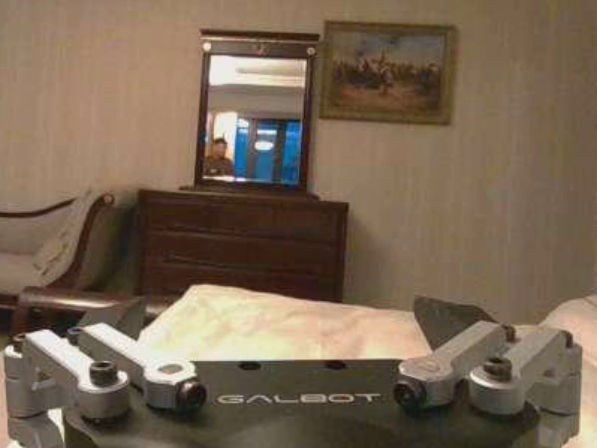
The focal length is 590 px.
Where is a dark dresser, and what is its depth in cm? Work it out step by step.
Position in the image: (279, 244)
Endpoints: (139, 240), (344, 249)
Size in pixels = √((344 - 139)² + (249 - 240)²) = 205 px
Real size ≈ 109.2 cm
Depth = focal length · real size / size in pixels = 590 · 109.2 / 205 = 314.3 cm
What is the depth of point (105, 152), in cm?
365.6
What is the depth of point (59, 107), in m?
3.68
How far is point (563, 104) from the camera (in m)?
3.46
